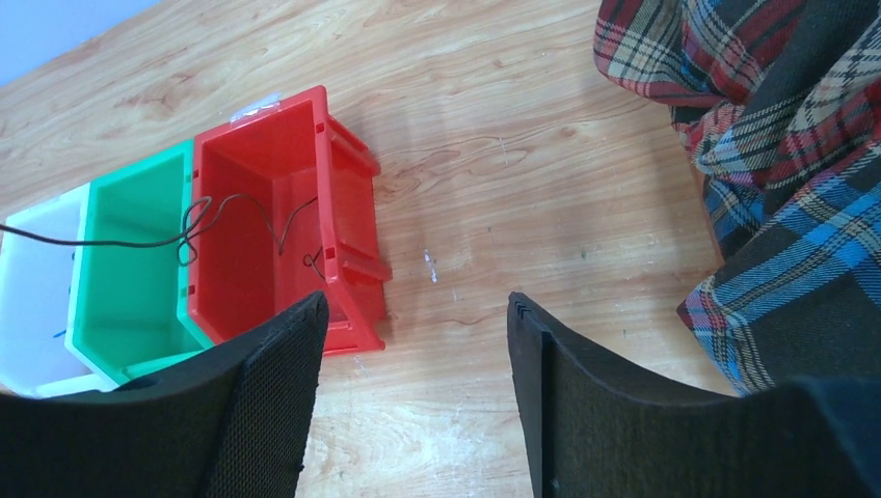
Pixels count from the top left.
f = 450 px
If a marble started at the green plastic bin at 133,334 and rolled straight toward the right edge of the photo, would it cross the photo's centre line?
yes

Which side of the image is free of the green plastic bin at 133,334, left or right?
right

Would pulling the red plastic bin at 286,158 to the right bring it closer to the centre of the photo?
yes

